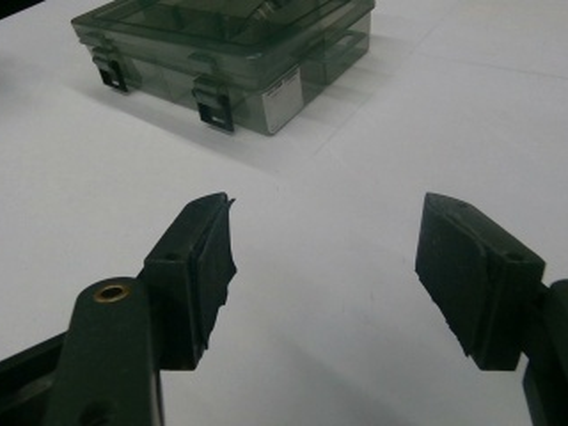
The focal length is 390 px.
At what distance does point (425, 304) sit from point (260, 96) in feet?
0.458

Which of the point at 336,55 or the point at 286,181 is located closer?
the point at 286,181

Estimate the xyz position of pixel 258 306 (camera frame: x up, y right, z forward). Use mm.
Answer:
(-40, -11, 164)

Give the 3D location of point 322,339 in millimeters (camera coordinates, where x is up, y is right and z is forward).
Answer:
(-50, 15, 150)

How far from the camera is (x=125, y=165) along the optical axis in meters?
0.243

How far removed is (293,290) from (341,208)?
2.01 inches

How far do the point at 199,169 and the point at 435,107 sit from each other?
15.0 cm

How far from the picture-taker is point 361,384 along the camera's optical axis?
0.137 meters

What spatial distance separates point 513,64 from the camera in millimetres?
257

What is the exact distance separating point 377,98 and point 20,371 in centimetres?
23.8

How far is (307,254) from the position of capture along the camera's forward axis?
0.177 metres

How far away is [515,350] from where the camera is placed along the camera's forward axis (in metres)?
0.075

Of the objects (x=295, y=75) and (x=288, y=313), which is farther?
(x=295, y=75)

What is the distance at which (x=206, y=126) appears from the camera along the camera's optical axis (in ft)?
0.847

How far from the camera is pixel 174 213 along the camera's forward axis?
20.8 cm

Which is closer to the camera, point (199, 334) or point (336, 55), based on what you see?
point (199, 334)

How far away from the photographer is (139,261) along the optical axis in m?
0.190

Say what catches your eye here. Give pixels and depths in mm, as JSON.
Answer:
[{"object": "box", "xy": [229, 54], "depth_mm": 209}]
